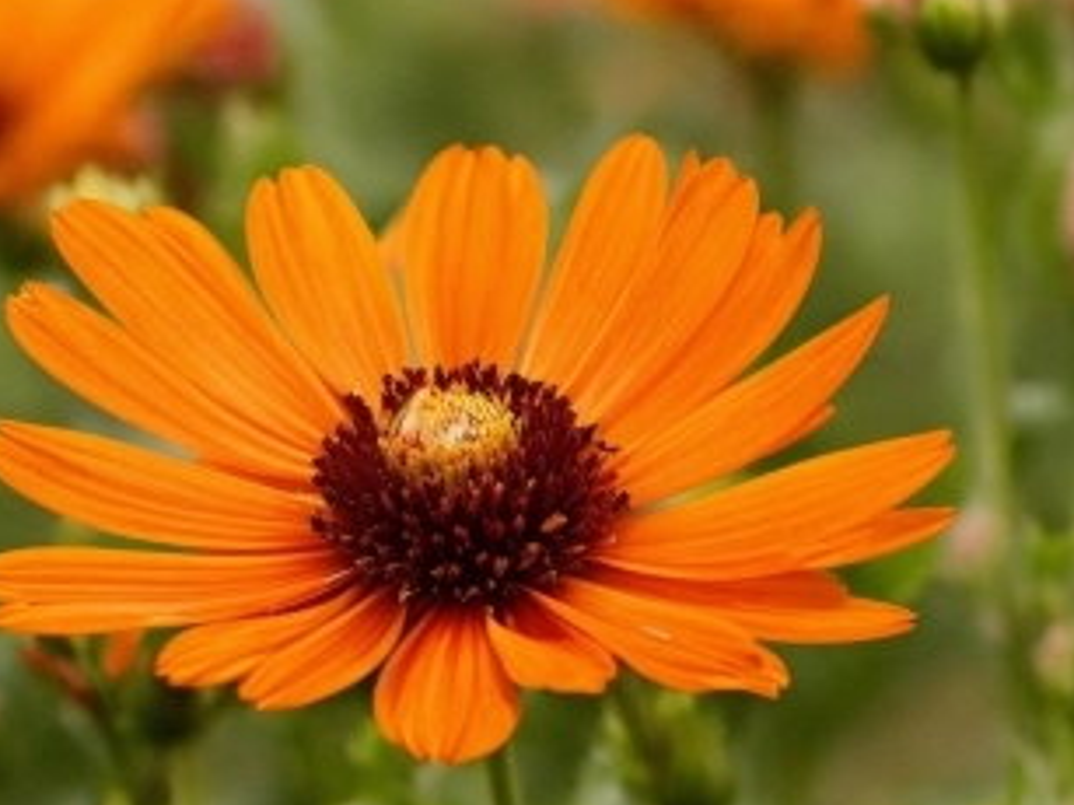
A string stretched from the flower center disc at pixel column 463, row 488 to the thin stalk at pixel column 981, row 323 would measure 60 mm.
Edge to edge, the flower center disc at pixel column 463, row 488 spans 21 mm.
